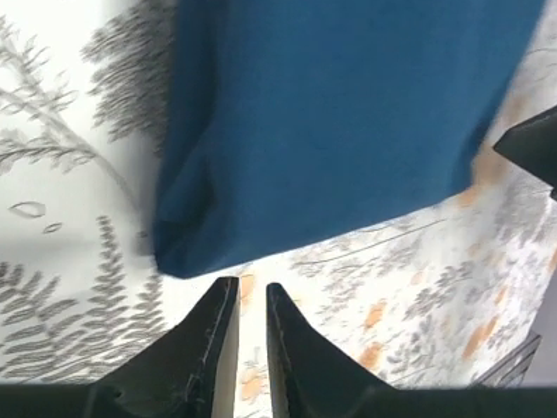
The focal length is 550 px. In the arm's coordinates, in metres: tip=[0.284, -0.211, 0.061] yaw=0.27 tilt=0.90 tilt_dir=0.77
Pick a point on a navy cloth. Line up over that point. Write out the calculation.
Navy cloth: at (356, 17)
Spot straight below the gripper: (181, 257)
Offset right in the picture: about 0.053 m
Offset up in the picture: about 0.064 m
Picture right, in the arm's axes = (cos(yaw), sin(yaw)) = (cos(0.27), sin(0.27)) = (0.964, 0.267)
Picture up, in the arm's axes = (-sin(yaw), cos(yaw)) = (-0.267, 0.964)
Move = offset right * picture right + offset up * picture up = 0.053 * (0.964, 0.267) + 0.064 * (-0.267, 0.964) = (0.034, 0.076) m
Target = tip + move = (0.284, -0.211) + (0.034, 0.076) = (0.318, -0.135) m
Length of the move = sqrt(0.034^2 + 0.076^2) = 0.083 m
Lined up to begin with (within 0.02 m)? 0.083 >= 0.02, so no
